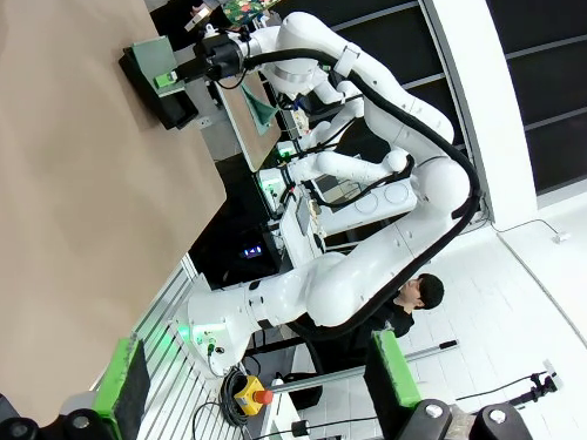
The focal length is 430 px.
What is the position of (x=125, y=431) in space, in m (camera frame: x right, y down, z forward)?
(-0.048, 0.062, 0.106)

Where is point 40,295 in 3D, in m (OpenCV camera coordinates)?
(-0.264, 0.079, 0.387)

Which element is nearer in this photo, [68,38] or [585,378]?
[68,38]

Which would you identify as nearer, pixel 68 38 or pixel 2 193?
pixel 2 193

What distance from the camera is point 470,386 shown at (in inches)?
109.74

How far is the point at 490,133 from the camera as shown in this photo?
443.9 cm

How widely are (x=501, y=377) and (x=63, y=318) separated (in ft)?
10.21

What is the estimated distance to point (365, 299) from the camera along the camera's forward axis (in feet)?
2.83

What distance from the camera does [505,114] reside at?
434.8 centimetres

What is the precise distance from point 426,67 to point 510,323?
2835 mm

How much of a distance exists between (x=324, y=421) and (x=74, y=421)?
3232 millimetres

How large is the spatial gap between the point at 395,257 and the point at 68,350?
0.63 m

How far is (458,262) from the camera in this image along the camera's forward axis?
14.293ft

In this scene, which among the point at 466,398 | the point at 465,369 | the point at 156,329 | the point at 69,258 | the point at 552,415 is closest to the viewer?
the point at 69,258

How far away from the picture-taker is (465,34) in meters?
4.08

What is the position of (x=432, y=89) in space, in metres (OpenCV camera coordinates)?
(1.582, -1.462, 4.492)

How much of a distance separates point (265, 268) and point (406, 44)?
10.052ft

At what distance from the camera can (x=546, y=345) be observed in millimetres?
2775

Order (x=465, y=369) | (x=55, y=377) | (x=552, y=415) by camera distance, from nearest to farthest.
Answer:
(x=55, y=377) → (x=552, y=415) → (x=465, y=369)

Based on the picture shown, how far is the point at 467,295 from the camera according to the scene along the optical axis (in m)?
3.80

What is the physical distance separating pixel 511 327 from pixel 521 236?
1.56 m

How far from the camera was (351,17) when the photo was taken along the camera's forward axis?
425.5cm

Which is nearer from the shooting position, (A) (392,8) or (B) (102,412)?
(B) (102,412)
